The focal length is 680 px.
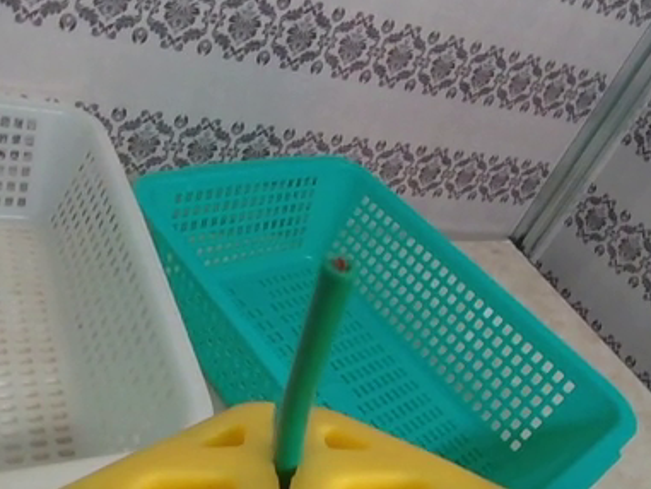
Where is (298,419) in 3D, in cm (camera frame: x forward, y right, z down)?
(7.5, -0.3, 1.9)

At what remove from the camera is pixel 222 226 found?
59.0 centimetres

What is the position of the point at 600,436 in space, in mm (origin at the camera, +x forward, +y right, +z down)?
(489, 190, 133)

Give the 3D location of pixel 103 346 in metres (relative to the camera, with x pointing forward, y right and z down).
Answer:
(0.450, -0.150, 0.068)

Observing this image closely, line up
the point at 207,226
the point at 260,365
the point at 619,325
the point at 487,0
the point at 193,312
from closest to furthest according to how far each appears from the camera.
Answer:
1. the point at 260,365
2. the point at 193,312
3. the point at 207,226
4. the point at 487,0
5. the point at 619,325

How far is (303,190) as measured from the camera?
643 millimetres

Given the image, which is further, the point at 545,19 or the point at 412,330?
the point at 545,19

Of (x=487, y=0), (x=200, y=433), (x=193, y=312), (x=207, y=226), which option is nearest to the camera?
(x=200, y=433)

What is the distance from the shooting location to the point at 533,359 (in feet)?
1.844

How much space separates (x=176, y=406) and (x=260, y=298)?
0.249 meters

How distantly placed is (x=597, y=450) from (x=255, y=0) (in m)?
0.437

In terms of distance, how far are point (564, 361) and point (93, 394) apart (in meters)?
0.356

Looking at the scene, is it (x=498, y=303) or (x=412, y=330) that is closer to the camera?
(x=498, y=303)

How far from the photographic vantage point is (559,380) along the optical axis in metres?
0.550

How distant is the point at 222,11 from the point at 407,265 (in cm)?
28.3

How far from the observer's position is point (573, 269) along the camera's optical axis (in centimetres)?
93.0

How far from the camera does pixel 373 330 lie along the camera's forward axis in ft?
2.099

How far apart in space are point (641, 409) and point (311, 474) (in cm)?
73.9

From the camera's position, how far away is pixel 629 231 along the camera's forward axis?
863mm

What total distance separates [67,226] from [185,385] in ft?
0.749

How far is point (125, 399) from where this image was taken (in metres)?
0.417

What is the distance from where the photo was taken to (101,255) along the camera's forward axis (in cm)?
48.1

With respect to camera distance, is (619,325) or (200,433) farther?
(619,325)
